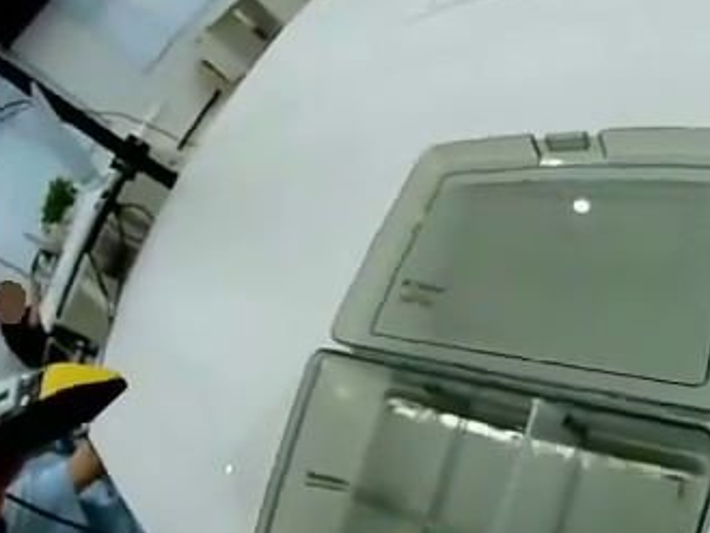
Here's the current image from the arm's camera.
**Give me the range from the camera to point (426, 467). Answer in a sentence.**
The estimated depth of point (426, 467) from the camera is 18.1 cm.

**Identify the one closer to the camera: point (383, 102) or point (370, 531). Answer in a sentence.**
In this photo, of point (383, 102) and point (370, 531), the one closer to the camera is point (370, 531).

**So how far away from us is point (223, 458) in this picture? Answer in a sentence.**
In this image, the depth of point (223, 458) is roughly 29.2 cm.

